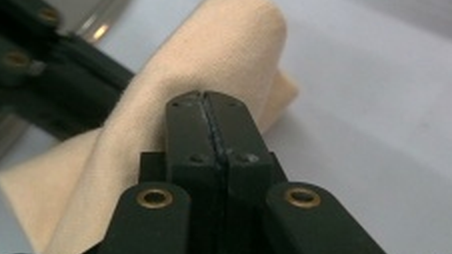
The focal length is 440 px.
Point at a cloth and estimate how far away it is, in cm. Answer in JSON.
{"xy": [225, 37], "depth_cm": 9.2}
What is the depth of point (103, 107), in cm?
13.0
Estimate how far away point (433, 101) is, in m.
0.140
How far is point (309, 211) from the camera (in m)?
0.064
